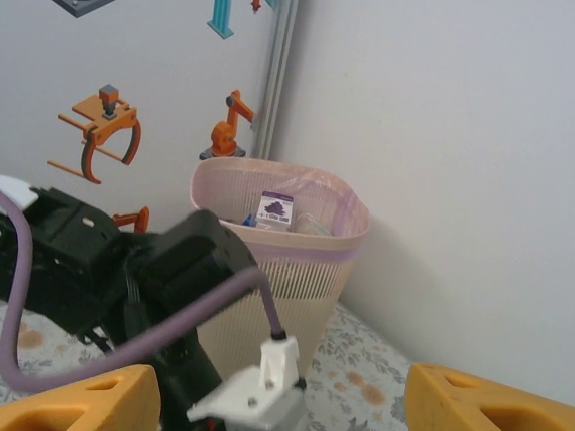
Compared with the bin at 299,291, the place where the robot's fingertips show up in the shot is lower.
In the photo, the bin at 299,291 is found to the right of the gripper.
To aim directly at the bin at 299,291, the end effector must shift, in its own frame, down.
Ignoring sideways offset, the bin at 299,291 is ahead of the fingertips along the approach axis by 37.3 cm.
